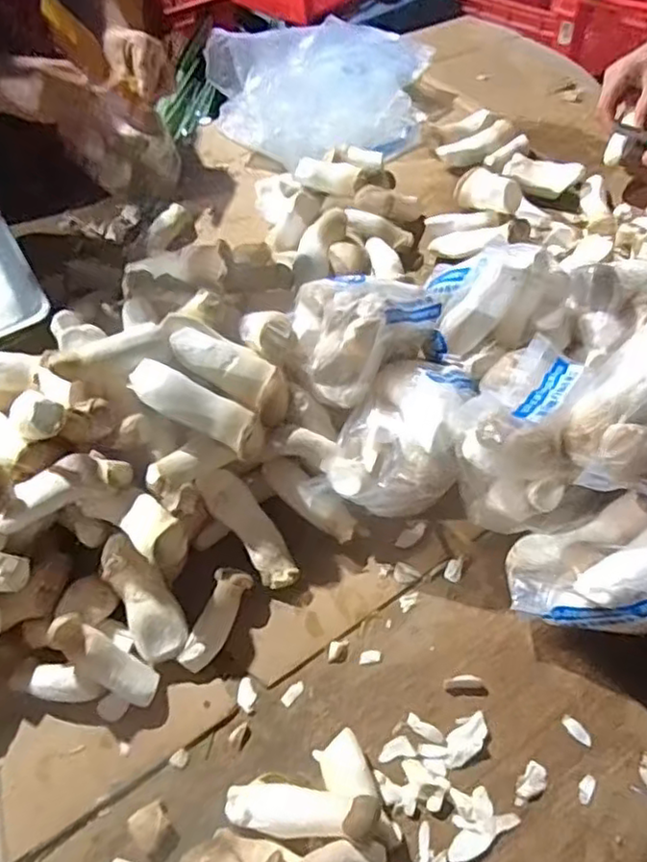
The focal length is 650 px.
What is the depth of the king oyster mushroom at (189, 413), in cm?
53.7
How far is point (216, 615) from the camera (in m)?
0.532
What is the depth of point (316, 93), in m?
0.853
